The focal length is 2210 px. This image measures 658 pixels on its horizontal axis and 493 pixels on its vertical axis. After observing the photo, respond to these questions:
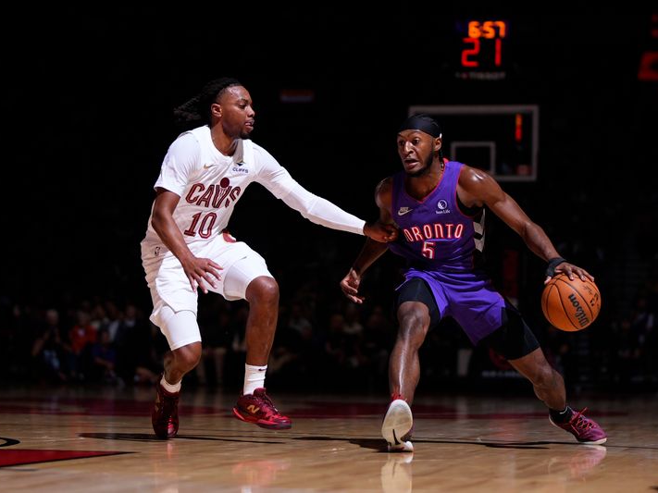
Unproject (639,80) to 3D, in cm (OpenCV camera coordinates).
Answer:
(486, -259, 3451)

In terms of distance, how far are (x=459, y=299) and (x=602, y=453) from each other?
1.21 m

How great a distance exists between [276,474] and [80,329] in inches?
844

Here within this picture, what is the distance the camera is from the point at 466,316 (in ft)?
36.7

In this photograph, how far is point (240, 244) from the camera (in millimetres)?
12203

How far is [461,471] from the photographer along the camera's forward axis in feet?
28.9

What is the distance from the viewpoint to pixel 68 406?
61.0ft

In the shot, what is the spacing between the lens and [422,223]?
1116 centimetres

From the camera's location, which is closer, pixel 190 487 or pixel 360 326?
pixel 190 487

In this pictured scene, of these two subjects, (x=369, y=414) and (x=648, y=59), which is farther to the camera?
(x=648, y=59)

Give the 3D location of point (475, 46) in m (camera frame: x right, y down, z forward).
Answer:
(1.57, -2.15, 23.69)

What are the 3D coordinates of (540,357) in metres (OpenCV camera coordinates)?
(1.07, 0.56, 11.17)

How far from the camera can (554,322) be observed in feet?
34.4

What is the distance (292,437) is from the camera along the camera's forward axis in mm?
11969

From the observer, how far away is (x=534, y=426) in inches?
561

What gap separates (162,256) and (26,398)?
1001 cm

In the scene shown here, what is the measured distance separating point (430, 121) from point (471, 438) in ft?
6.27

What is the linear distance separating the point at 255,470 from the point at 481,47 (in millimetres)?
15461

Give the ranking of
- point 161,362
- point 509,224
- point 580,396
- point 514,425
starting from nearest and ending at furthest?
point 509,224, point 514,425, point 580,396, point 161,362

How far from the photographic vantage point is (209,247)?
11937 mm

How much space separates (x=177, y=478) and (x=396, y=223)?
3.63m

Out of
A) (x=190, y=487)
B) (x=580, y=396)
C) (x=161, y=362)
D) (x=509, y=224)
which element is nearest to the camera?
(x=190, y=487)

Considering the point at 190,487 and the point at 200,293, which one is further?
the point at 200,293
